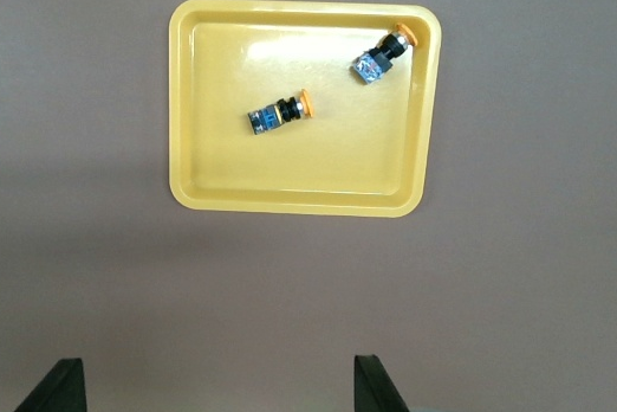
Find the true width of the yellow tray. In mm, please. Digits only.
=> 329
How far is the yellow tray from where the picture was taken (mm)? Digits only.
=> 592
